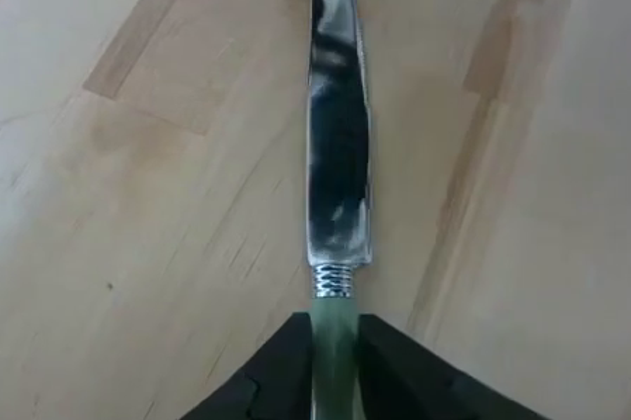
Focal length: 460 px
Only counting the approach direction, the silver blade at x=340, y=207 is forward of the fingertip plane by 18 millimeters.
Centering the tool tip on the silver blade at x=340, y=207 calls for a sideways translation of 2 millimeters right.
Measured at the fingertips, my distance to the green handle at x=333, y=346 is 4 millimeters.
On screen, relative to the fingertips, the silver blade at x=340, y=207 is higher.
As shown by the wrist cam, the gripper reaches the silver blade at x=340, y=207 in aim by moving up.
